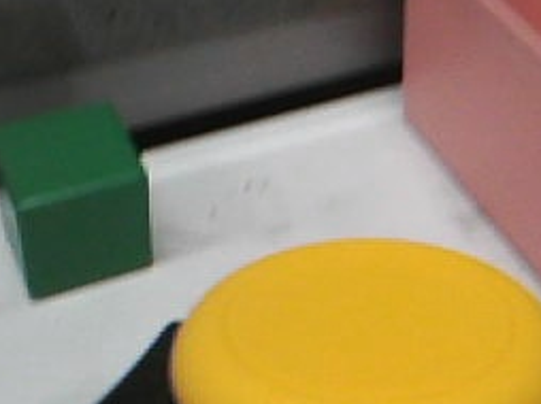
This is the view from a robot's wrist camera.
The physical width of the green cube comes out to 5.2 cm.
